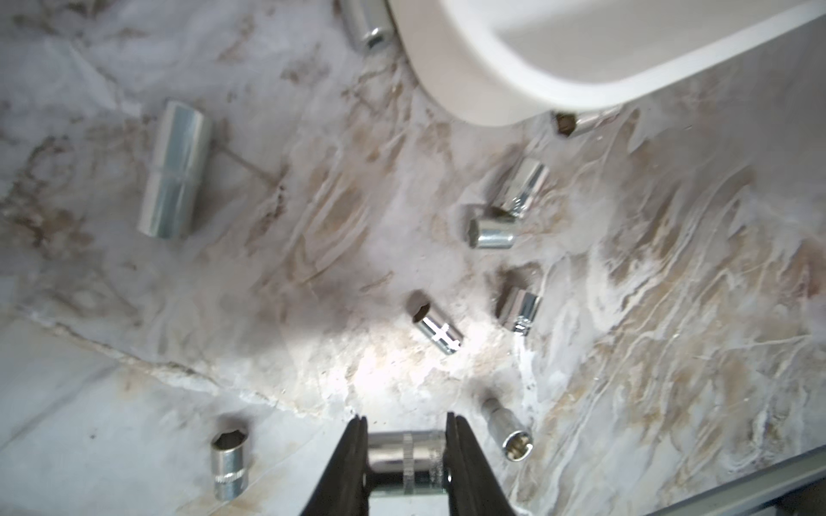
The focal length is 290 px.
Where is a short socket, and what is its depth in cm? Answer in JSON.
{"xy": [491, 231], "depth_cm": 13.6}
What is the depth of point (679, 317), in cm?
18.6
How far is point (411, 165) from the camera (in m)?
0.14
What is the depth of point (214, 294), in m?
0.13
